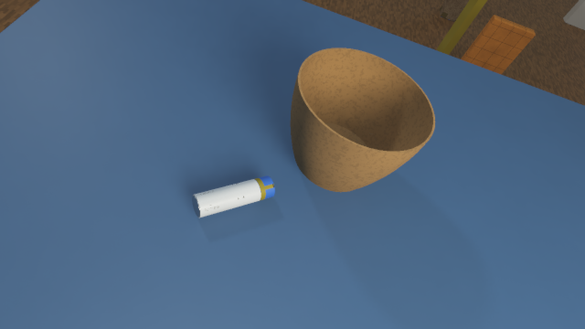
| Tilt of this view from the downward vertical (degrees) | 41 deg |
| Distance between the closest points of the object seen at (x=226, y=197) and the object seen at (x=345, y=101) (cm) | 2.5 centimetres |
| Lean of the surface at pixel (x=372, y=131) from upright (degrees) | 20 deg |
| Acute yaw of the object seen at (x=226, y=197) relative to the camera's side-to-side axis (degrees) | 28 deg |
